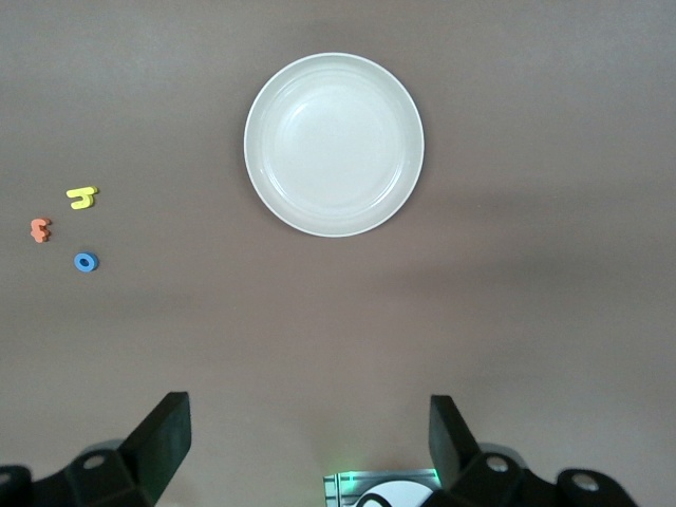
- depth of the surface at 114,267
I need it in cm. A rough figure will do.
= 52
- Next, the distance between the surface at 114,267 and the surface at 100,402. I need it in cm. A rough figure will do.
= 22
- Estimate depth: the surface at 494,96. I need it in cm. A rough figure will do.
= 46
